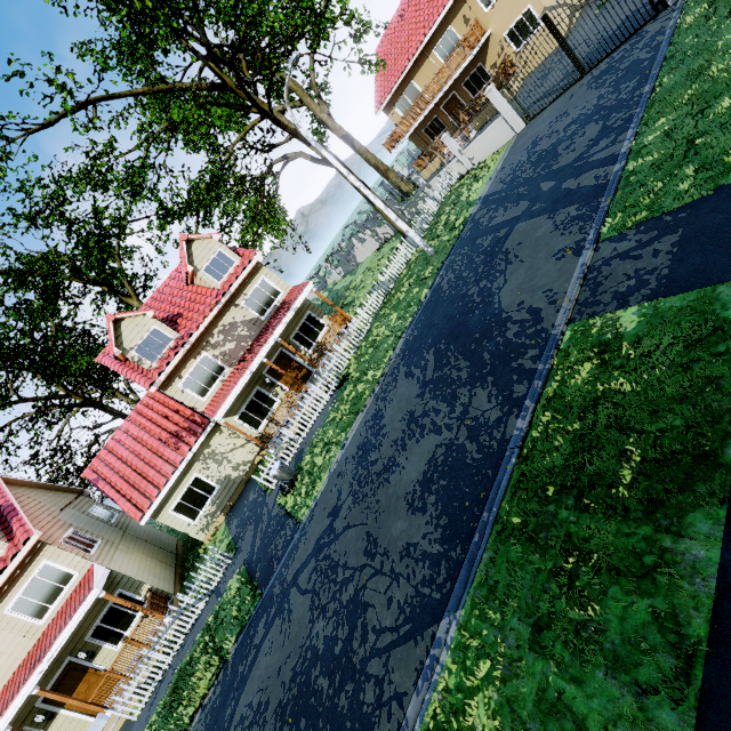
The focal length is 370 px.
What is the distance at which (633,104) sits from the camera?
1041cm

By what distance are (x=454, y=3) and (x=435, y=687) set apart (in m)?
33.3

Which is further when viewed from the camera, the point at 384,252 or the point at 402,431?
the point at 384,252

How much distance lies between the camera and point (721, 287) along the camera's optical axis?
5.05 metres

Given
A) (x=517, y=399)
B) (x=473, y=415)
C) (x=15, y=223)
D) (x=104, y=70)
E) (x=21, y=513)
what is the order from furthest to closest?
1. (x=15, y=223)
2. (x=21, y=513)
3. (x=104, y=70)
4. (x=473, y=415)
5. (x=517, y=399)

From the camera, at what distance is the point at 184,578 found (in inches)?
693

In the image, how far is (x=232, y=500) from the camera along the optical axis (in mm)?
18328

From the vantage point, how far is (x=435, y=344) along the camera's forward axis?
1137cm

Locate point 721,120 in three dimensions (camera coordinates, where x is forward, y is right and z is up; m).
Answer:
(6.89, 6.70, 4.62)

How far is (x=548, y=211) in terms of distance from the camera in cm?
1059

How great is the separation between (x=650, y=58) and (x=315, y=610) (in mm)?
18181

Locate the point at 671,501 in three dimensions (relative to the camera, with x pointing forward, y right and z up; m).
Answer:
(4.04, 3.37, -1.51)

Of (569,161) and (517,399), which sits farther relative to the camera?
(569,161)

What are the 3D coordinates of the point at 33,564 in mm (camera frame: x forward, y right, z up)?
(14141, -12837, -7711)

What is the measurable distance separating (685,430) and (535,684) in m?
3.36

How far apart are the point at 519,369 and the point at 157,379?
15.2 meters

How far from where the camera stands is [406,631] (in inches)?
235

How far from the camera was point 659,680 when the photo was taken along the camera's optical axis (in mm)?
3328

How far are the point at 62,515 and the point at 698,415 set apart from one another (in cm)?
2343

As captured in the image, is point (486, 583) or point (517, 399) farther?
point (517, 399)

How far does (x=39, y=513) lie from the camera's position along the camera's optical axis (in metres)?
16.3

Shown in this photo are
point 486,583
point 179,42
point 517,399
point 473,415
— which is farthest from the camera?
point 179,42

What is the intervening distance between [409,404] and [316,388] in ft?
22.7
